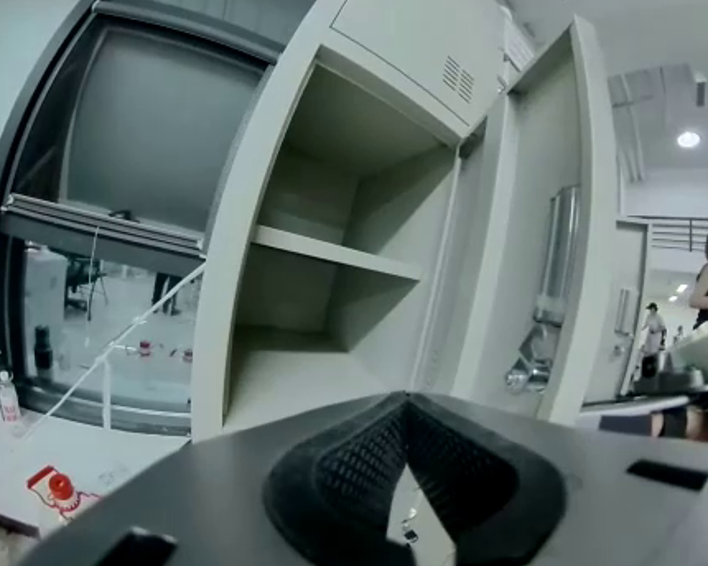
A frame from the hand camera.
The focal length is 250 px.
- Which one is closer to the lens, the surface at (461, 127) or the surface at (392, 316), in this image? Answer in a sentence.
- The closer one is the surface at (461, 127).
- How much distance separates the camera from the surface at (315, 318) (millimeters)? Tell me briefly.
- 694mm, roughly.
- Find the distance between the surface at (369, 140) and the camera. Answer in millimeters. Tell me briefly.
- Roughly 422mm.
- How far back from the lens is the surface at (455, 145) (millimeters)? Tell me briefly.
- Estimated at 336mm.
